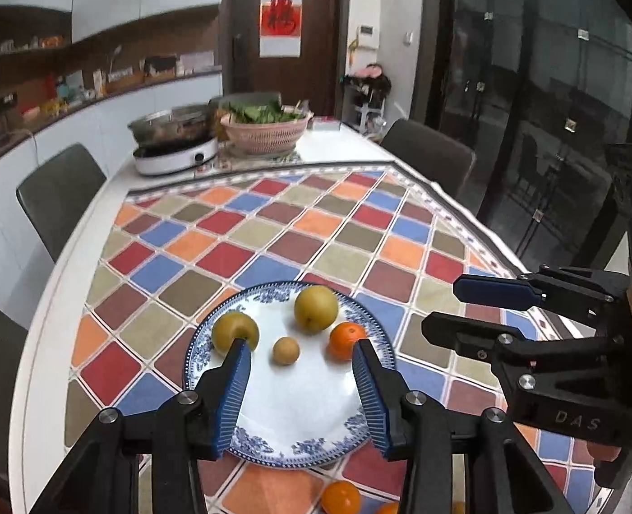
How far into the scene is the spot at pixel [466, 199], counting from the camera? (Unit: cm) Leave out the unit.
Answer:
159.3
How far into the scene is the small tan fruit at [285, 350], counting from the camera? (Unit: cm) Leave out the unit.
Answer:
26.5
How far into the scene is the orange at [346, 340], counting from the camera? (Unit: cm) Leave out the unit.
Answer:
26.7
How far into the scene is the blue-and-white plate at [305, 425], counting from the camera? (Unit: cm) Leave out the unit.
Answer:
22.2
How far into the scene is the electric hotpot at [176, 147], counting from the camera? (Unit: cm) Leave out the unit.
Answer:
61.5
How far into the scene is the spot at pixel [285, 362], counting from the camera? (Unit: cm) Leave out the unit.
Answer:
26.6
